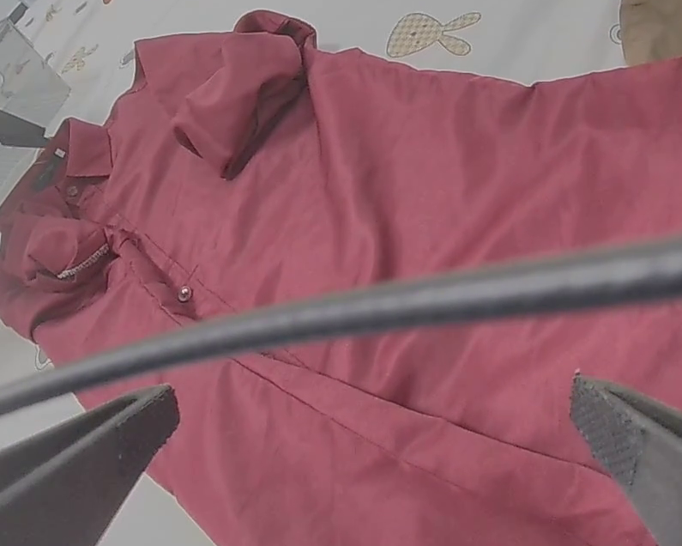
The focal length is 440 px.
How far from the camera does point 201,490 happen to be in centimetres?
24.2

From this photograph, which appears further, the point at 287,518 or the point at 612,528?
the point at 287,518

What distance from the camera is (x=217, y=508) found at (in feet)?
0.77

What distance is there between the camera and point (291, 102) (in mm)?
349

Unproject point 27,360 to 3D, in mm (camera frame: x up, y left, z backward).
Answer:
(-93, 293, -378)

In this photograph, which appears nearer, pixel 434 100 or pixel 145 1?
pixel 434 100

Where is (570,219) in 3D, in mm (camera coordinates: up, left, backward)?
(25, -122, -217)

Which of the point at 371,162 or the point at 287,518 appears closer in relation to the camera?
the point at 287,518

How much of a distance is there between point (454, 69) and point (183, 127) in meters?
0.22

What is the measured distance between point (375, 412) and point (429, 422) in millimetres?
29

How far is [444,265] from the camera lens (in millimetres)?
243

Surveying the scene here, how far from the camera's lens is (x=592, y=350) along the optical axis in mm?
188

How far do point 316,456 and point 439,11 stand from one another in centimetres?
35.9

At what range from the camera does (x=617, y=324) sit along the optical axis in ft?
0.61

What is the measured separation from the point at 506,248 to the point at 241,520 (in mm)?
203

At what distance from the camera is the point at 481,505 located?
0.594 ft

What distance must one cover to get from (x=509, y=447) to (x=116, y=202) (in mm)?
386

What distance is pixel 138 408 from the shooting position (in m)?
0.09

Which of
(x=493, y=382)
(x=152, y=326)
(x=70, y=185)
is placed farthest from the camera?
(x=70, y=185)

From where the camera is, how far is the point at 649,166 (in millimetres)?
196

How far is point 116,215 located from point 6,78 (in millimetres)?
328

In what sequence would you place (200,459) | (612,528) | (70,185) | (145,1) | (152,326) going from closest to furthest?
(612,528) → (200,459) → (152,326) → (70,185) → (145,1)

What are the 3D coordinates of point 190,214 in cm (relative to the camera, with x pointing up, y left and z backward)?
(4.5, 12.3, -35.4)
